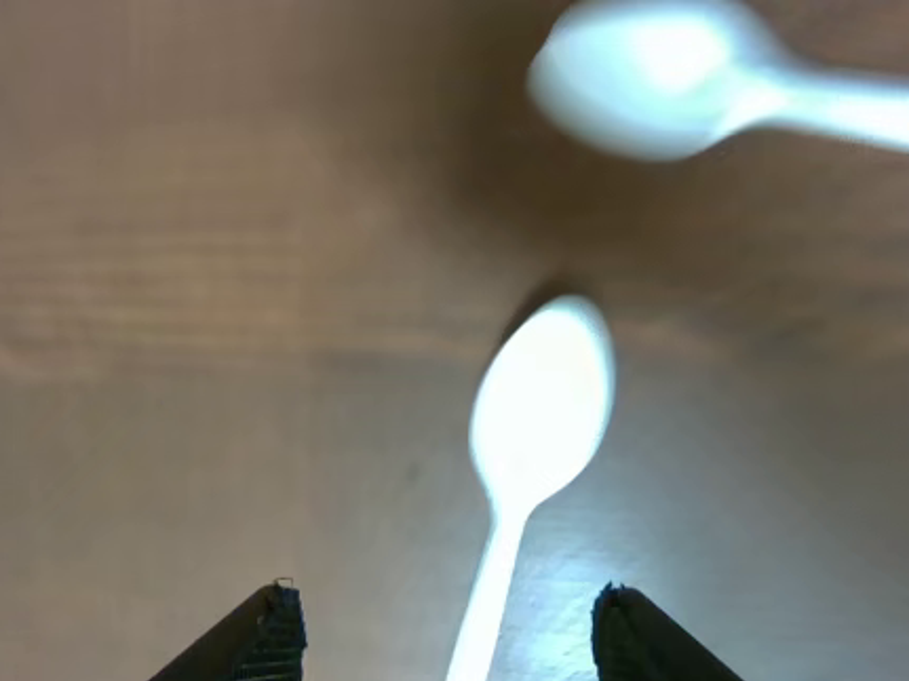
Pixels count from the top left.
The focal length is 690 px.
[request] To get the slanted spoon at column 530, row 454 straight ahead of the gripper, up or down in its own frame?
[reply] down
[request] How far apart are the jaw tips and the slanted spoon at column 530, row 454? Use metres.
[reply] 0.131
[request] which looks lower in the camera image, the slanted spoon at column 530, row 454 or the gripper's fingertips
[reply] the gripper's fingertips
